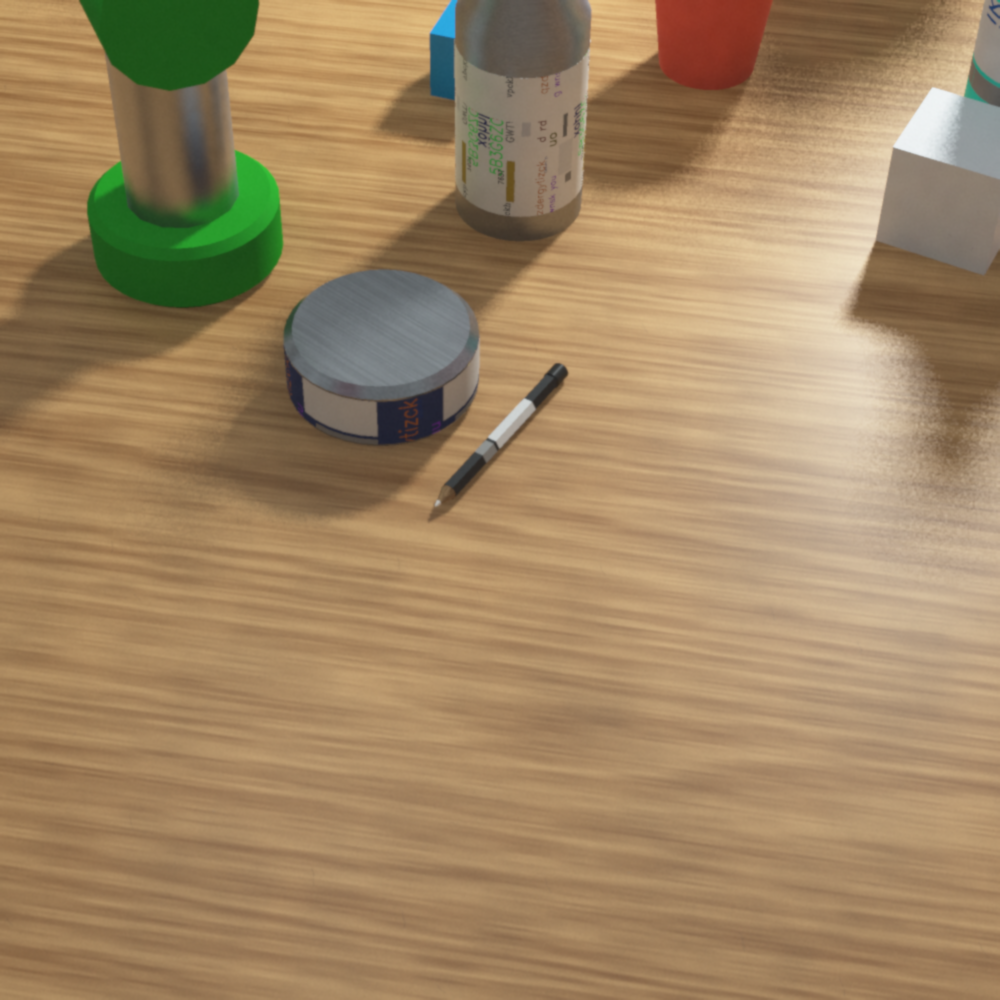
Operator: Estimate depth: the can seen at (382, 357). [millimetres] Digits only.
Robot: 839
Operator: Tell me which of the spot at (671, 356) and the spot at (444, 98) is more distant from the lens.
Robot: spot at (444, 98)
Operator: What's the camera depth reading for the pencil seen at (502, 433)? [millimetres] Digits only.
Robot: 848
Operator: Please compare the spot at (64, 606) and the spot at (950, 202) and say which is nearer to the camera.
Robot: spot at (64, 606)
Operator: what's the real distance the pencil seen at (502, 433) to the spot at (789, 682)
[millimetres] Digits only.
Robot: 171
Operator: How far apart are the spot at (444, 98) and the can seen at (382, 357) in real space, point to point? [millimetres] Digits only.
Robot: 246
Operator: Give the depth of the spot at (789, 682) relative to the camera. [millimetres] Digits only.
Robot: 764
